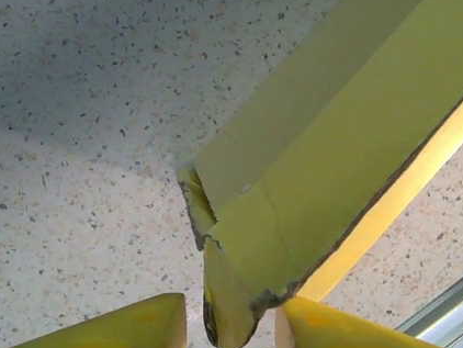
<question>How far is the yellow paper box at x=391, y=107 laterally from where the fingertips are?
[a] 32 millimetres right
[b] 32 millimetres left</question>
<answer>a</answer>
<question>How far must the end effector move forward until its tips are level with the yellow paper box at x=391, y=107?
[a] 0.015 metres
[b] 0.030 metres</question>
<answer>a</answer>
